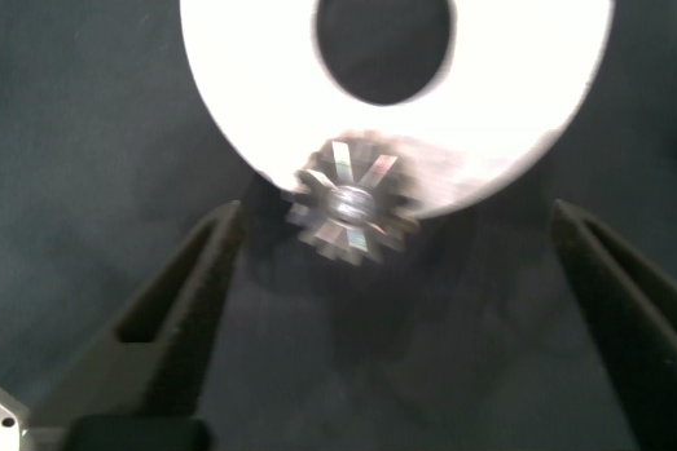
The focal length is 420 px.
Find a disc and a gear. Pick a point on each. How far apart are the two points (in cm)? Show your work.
Disc: pixel (506, 116), depth ≈ 14.6 cm
Gear: pixel (352, 204), depth ≈ 12.6 cm
Difference in the image plane ≈ 6.2 cm
Depth difference = 14.6 - 12.6 = 2.0 cm
Total distance = √(difference in the image plane² + depth difference²) = √(6.2² + 2.0²) = 6.5 cm
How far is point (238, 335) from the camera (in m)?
0.204
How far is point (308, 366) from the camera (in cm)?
20.8
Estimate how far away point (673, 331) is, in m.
0.080
